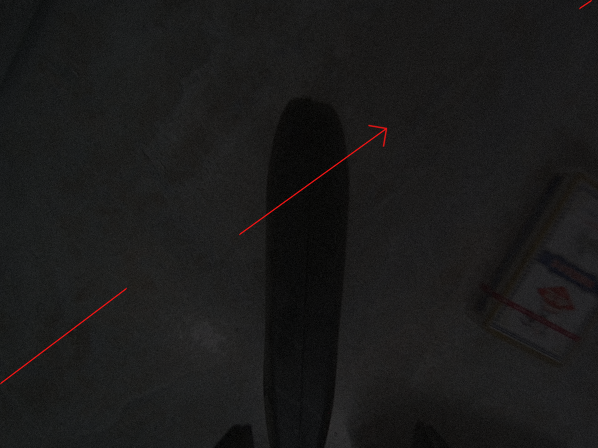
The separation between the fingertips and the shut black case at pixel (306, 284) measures 56 mm.
